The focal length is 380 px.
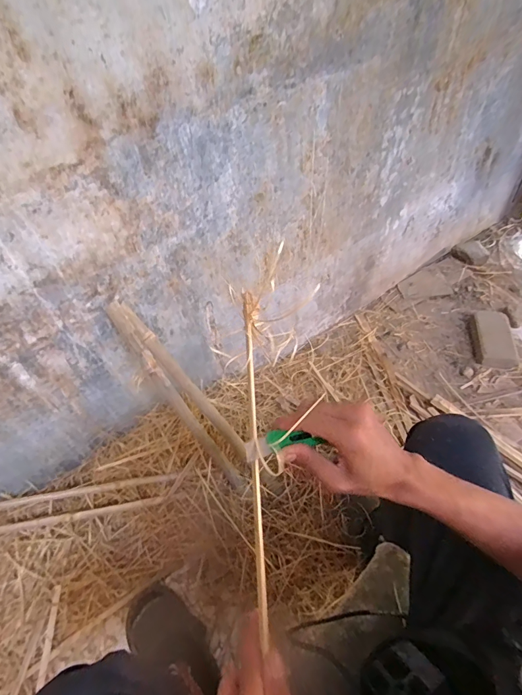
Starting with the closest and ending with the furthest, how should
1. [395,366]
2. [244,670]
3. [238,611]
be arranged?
[244,670] < [238,611] < [395,366]

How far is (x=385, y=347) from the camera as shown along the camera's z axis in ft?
4.090

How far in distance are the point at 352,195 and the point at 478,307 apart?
64.3cm

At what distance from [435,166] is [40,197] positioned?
1.078 m

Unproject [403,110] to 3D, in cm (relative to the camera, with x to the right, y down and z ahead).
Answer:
(35.5, -59.4, 93.9)

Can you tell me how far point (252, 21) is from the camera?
2.039 feet

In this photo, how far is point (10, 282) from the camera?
25.23 inches

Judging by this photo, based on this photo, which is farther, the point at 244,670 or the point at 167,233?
the point at 167,233

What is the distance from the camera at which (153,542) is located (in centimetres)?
92.2

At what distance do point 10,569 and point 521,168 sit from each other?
211.5cm

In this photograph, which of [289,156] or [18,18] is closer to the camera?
[18,18]

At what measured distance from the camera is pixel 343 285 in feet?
4.064

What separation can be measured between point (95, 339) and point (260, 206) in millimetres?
470

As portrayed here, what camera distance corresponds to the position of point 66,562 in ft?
2.943

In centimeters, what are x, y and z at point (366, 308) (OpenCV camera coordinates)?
(38.6, -14.4, 138.0)

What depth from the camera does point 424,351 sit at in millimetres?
1229

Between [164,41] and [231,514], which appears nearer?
[164,41]

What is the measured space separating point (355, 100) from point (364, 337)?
703 millimetres

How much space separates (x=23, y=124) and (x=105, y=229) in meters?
0.191

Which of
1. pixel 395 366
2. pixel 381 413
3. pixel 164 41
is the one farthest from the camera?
pixel 395 366

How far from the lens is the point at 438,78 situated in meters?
0.941

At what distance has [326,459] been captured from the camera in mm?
361

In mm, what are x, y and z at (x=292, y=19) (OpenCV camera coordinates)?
(55, -573, 655)
